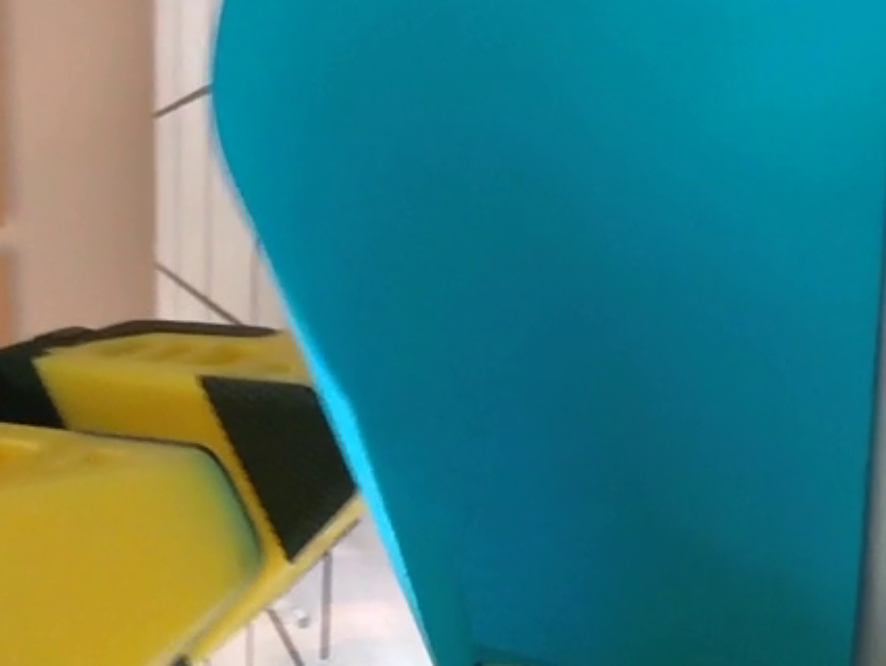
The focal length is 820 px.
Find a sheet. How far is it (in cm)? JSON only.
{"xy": [624, 279], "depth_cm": 9.1}
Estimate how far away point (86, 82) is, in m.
0.58
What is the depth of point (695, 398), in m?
0.09
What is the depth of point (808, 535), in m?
0.09
